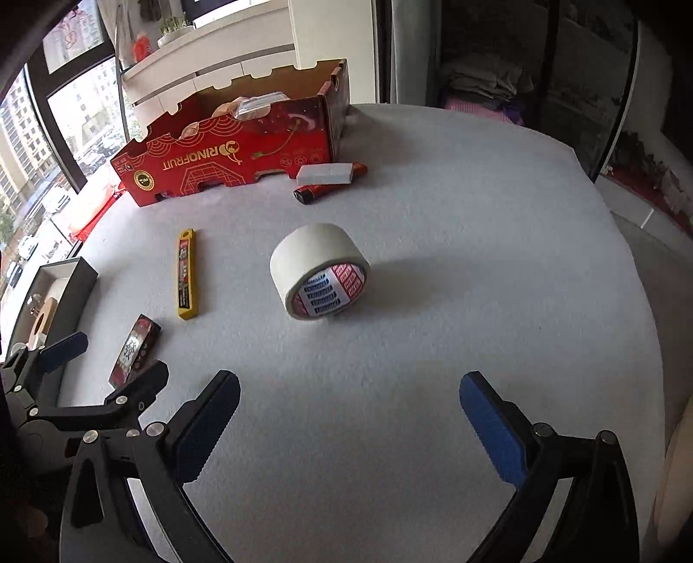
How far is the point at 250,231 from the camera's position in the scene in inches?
8.56

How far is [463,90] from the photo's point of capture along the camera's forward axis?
0.63 metres

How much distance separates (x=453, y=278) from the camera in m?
0.18

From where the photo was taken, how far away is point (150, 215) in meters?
0.26

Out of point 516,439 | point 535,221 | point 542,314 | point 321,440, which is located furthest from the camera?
point 535,221

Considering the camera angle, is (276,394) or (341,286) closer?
(276,394)

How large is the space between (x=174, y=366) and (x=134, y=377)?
0.05m

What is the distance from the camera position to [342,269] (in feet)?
0.56

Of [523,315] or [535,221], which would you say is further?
[535,221]

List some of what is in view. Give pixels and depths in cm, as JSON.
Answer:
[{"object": "white eraser block", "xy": [325, 173], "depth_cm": 22.2}]

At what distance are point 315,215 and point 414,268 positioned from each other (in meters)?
0.10

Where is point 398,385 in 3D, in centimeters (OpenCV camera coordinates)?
(2.8, 5.0, 14.3)

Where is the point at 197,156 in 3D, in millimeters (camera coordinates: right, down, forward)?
(-162, -149, 221)

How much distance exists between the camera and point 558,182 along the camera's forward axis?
0.24 m

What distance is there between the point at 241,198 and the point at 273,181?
0.04 metres

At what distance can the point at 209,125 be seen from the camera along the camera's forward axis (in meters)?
0.19

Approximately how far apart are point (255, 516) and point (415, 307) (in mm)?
163

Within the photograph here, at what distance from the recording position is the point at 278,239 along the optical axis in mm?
209
